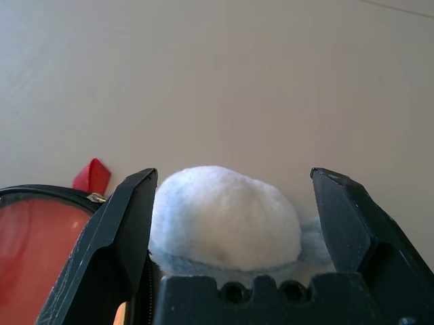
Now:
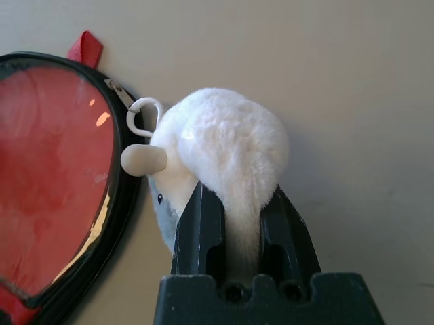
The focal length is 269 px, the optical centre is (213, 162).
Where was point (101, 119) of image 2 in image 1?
hidden
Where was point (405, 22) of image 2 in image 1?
[405, 175]
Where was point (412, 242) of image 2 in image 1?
out of view
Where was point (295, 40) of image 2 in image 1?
[311, 183]
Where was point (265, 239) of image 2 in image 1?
on the gripper
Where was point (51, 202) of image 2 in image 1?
out of view
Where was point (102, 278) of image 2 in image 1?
out of view
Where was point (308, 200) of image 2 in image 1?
out of view
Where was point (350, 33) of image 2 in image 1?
[359, 180]
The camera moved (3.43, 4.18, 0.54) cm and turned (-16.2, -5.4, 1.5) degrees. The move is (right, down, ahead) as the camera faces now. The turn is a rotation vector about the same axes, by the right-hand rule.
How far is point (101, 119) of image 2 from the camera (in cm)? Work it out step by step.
Same point in image 1: hidden, so can't triangulate
Estimated depth ≈ 19.0 cm
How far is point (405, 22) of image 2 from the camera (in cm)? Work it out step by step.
Same point in image 1: (405, 175)
Lens distortion: small
With the camera's turn undone = (405, 175) rotated by (16.2, 5.4, -1.5) degrees = (452, 90)
Disparity in y = 90 - 22 = 68 px
Pixels from centre = 90 - 162 = -72 px
Depth = (focal length · move down - pixels from centre · move ahead) / disparity = (269 · 4.18 - (-72) · 0.54) / 68 = (1124.42 - (-38.88)) / 68 = 1163.3 / 68 = 17.1 cm
